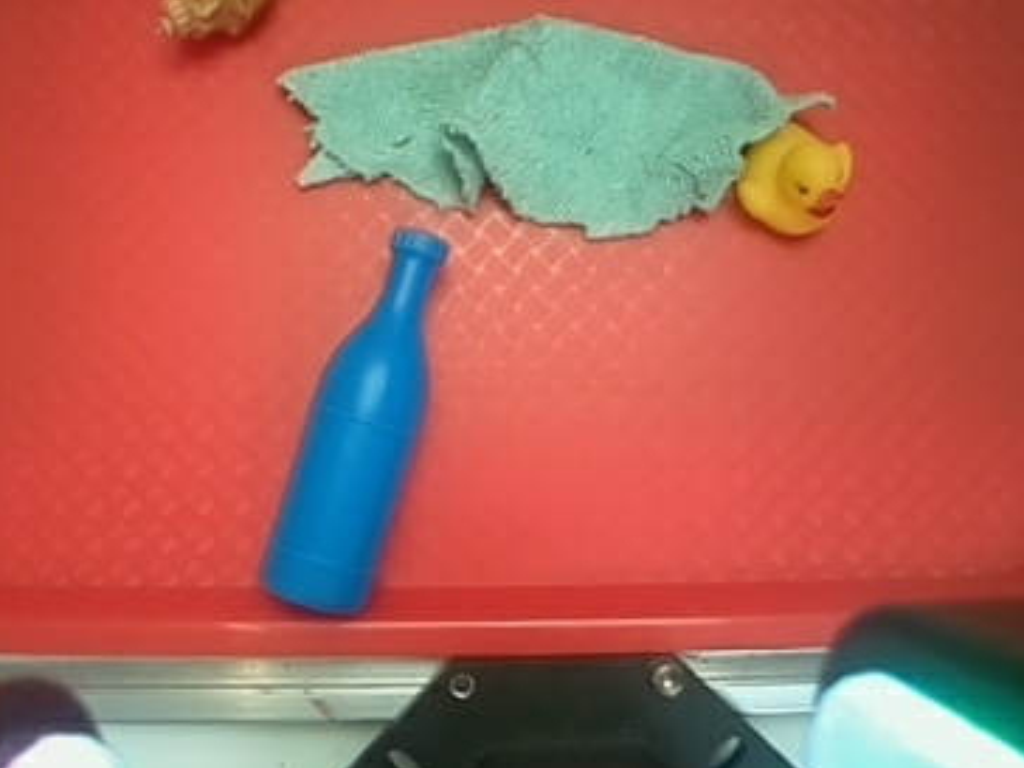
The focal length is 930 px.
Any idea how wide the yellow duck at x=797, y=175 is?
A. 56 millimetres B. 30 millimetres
B
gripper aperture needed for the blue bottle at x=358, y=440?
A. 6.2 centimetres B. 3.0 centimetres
B
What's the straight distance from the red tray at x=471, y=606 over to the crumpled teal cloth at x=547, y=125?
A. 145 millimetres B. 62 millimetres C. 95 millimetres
A
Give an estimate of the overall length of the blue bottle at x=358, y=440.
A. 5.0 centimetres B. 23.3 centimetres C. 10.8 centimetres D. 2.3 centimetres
C
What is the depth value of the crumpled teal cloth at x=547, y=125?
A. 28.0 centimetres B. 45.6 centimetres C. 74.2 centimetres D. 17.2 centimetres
A
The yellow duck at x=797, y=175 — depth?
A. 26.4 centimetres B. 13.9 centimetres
A
